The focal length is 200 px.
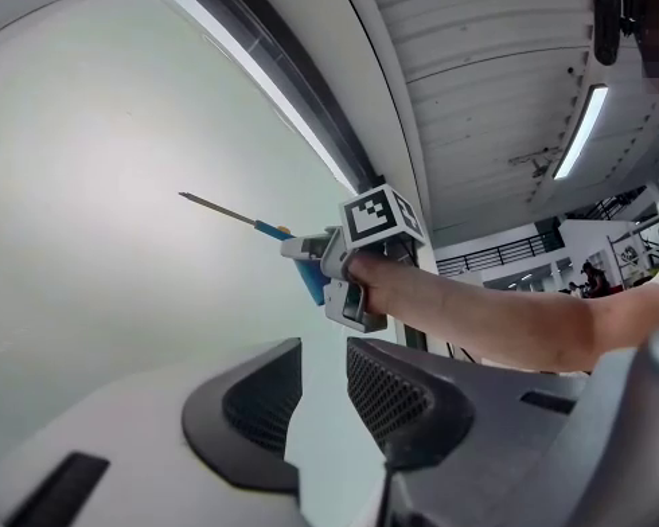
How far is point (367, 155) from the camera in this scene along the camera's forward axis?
1.360 meters

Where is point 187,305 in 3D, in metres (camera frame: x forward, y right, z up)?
(0.212, -0.167, -0.054)

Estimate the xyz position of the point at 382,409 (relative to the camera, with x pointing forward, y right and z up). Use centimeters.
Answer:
(7.6, 2.2, -6.2)

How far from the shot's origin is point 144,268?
0.566 feet

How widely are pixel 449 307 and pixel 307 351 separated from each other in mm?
300

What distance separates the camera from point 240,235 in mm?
307

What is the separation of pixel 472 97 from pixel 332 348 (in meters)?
1.937

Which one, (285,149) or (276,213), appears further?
(285,149)

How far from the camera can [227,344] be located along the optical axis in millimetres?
251

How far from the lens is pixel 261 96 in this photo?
417 millimetres

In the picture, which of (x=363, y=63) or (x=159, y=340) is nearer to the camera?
(x=159, y=340)

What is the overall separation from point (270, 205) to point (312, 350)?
0.315 meters

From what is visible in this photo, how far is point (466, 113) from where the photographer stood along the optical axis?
1.236m

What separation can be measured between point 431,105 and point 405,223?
167.8cm

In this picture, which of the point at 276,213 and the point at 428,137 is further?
the point at 428,137

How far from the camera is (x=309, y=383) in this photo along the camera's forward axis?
38.5cm

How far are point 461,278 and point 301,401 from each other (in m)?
2.085

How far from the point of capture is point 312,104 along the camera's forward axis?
893 millimetres

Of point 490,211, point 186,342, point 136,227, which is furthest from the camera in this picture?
point 490,211

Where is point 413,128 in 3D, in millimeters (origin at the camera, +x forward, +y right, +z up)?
(1227, 619, 962)

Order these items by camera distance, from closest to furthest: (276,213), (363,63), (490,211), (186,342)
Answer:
(186,342) → (276,213) → (363,63) → (490,211)

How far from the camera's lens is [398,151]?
133.2cm

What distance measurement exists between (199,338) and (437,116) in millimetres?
1960
